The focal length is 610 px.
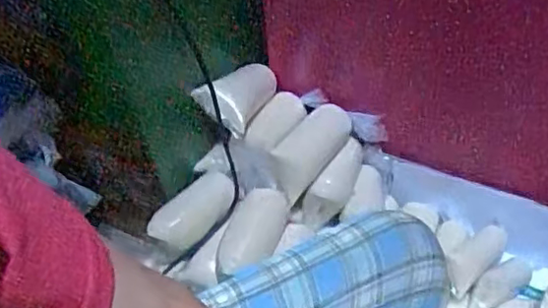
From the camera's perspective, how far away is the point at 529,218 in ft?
2.870

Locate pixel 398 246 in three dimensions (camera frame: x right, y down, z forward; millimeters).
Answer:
(106, 78, 514)

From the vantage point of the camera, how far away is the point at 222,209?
859 mm

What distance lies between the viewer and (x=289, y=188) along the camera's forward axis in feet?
2.795

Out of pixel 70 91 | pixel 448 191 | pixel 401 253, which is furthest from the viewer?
pixel 448 191

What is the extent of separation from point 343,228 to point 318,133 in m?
0.345

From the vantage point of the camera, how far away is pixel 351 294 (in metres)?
0.492

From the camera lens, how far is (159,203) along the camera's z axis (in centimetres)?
87.6

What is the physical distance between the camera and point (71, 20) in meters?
0.748

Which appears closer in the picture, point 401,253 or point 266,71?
point 401,253

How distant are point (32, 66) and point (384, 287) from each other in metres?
0.544

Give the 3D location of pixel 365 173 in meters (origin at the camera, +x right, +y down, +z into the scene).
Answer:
(0.139, 0.030, 0.925)

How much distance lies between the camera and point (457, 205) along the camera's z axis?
3.031 feet

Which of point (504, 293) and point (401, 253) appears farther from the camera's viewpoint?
point (504, 293)

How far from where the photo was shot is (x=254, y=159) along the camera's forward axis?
0.852 metres

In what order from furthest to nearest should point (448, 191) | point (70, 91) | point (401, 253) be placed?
point (448, 191) > point (70, 91) > point (401, 253)

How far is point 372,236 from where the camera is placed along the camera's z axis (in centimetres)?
51.9

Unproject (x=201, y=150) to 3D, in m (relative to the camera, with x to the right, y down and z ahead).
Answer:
(-0.103, -0.006, 0.867)

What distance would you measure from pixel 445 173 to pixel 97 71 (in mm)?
513

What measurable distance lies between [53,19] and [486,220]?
0.672m

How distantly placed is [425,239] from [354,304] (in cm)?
8.8

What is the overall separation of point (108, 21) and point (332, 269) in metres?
0.436

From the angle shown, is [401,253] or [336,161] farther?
[336,161]
